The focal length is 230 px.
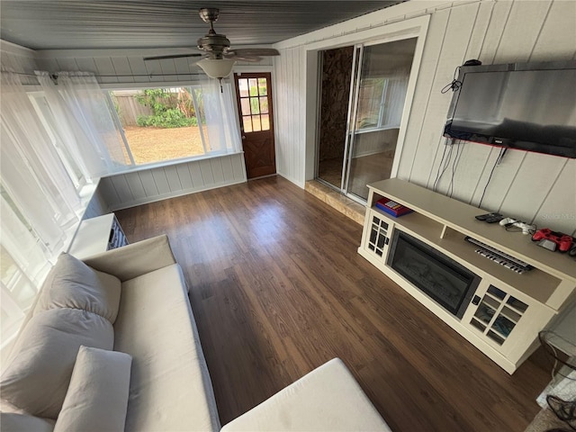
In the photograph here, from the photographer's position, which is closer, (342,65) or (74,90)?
(74,90)

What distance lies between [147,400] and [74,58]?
4110 millimetres

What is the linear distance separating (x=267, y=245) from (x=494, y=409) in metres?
2.25

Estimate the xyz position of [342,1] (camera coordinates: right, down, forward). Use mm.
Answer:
(436, -1718, 1830)

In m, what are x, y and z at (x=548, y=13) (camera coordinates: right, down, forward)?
(1.51, -1.17, 1.33)

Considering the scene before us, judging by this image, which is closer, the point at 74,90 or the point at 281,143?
the point at 74,90

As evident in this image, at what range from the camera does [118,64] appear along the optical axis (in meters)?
3.23

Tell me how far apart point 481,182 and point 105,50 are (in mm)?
4652

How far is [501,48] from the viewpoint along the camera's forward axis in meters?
1.55

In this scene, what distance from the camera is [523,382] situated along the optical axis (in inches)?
58.6

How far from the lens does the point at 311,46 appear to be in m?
3.14

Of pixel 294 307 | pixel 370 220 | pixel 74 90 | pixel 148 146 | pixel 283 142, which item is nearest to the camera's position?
pixel 294 307

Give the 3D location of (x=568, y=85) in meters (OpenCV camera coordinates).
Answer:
(1.53, -0.71, 1.25)

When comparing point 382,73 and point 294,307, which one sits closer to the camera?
point 294,307

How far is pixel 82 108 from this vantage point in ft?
10.2

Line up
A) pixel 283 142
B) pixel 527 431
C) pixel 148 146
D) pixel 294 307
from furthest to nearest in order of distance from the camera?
pixel 148 146
pixel 283 142
pixel 294 307
pixel 527 431

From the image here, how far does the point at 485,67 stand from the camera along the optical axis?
1.53 meters

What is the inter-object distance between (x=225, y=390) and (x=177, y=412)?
0.52m

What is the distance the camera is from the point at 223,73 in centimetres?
185

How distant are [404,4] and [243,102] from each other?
113 inches

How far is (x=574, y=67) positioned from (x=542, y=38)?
334 mm

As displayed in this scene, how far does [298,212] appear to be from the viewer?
3537mm

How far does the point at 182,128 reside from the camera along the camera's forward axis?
5246 mm
